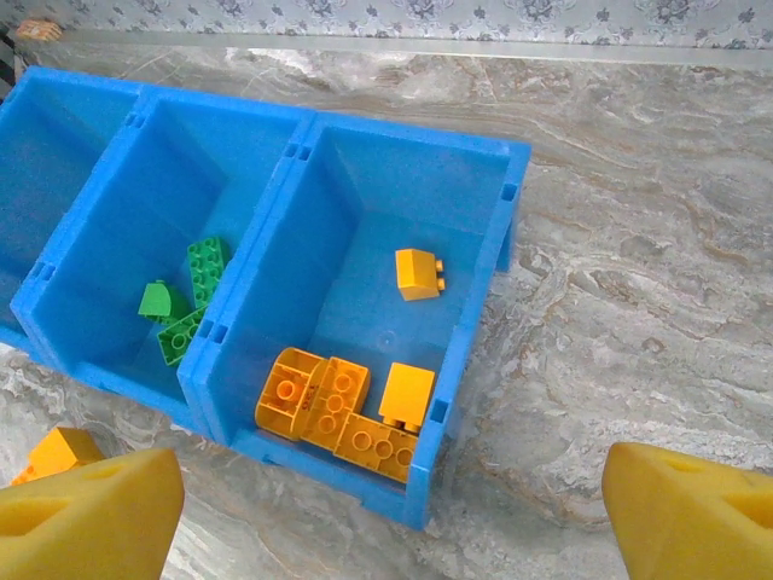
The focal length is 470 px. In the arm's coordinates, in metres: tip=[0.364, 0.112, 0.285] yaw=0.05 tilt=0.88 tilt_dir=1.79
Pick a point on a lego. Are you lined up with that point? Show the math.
Lego: at (419, 283)
Spot straight below the gripper: (468, 490)
Gap right in the picture: about -0.023 m
Gap up in the picture: about 0.145 m
Picture right, in the arm's axes = (cos(yaw), sin(yaw)) = (cos(0.05), sin(0.05)) = (0.999, 0.050)
Picture up, in the arm's axes = (-sin(yaw), cos(yaw)) = (-0.050, 0.999)
Move = gap right * picture right + gap up * picture up = -0.023 * (0.999, 0.050) + 0.145 * (-0.050, 0.999) = (-0.030, 0.144) m
Goal = tip + move = (0.364, 0.112) + (-0.030, 0.144) = (0.334, 0.256) m
Distance to move = sqrt((-0.030)^2 + 0.144^2) = 0.147 m
Lined up (within 0.02 m)? 0.147 >= 0.02, so no
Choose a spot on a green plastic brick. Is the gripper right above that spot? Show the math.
Green plastic brick: at (208, 256)
Spot straight below the gripper: (468, 490)
Gap right in the picture: about -0.209 m
Gap up in the picture: about 0.193 m
Picture right, in the arm's axes = (cos(yaw), sin(yaw)) = (cos(0.05), sin(0.05)) = (0.999, 0.050)
Picture up, in the arm's axes = (-sin(yaw), cos(yaw)) = (-0.050, 0.999)
Move = gap right * picture right + gap up * picture up = -0.209 * (0.999, 0.050) + 0.193 * (-0.050, 0.999) = (-0.218, 0.182) m
Goal = tip + move = (0.364, 0.112) + (-0.218, 0.182) = (0.146, 0.294) m
Distance to move = sqrt((-0.218)^2 + 0.182^2) = 0.284 m
Lined up (within 0.02 m)? 0.284 >= 0.02, so no
